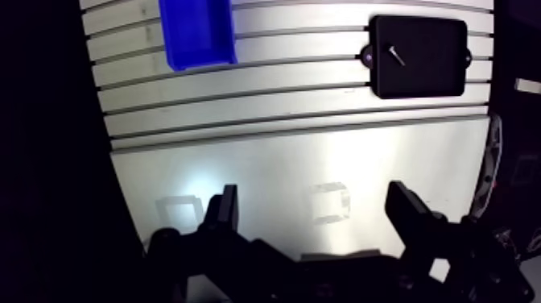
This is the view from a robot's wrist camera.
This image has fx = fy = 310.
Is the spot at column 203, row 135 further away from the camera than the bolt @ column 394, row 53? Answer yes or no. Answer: yes
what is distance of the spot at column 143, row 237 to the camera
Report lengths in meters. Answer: 0.643
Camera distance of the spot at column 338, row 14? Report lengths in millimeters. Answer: 465
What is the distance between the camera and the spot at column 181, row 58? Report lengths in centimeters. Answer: 46.8
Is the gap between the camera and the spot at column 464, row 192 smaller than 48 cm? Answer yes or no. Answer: no
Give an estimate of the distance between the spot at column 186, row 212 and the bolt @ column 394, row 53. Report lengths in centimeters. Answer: 49.9
